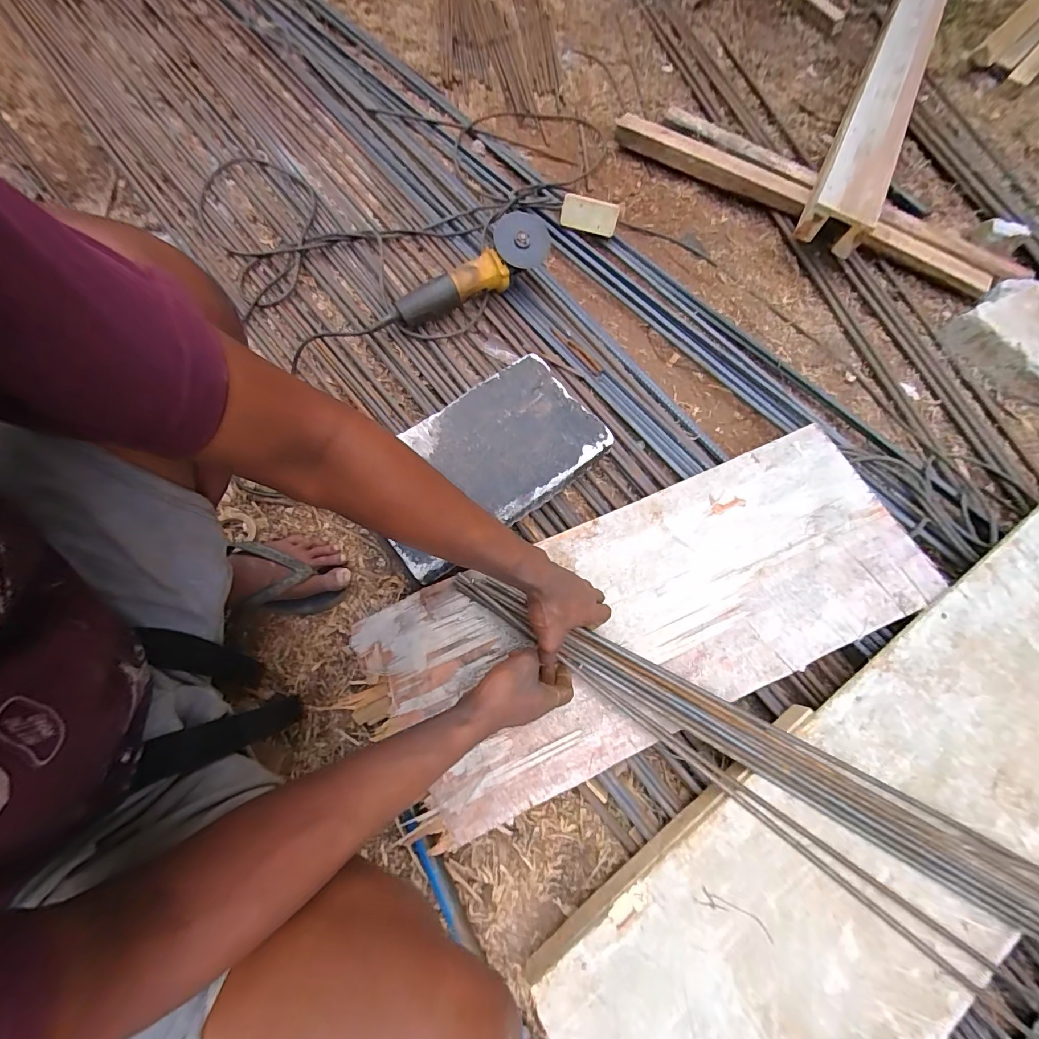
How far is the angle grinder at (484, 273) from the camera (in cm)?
77.8
